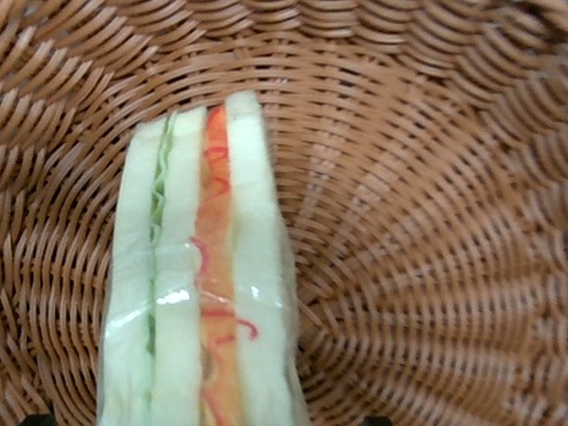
Q1. What's the z-distance of the sandwich located at (202,371) from the camera (metres)?
A1. 0.125 m.

Q2. Compute the depth of the point at (553,253) in camera coordinates. Use metres.
A2. 0.201 m.

Q3. For the point at (259,206) and the point at (300,305), whose distance to the camera is larger?
A3. The point at (300,305).

Q4. Need the farther of the point at (363,405) and the point at (149,423) from the camera.
A4. The point at (363,405).

Q5. Please compute the straight-line distance between the point at (300,305) and the sandwich located at (202,371). Use metres.
A5. 0.091 m.

Q6. Is the point at (31,137) more distant from the camera than 0.35 m? (Y/N)
A6. N.

Q7. What distance is the point at (112,137) from the camera at (metres)?
A7. 0.203 m.

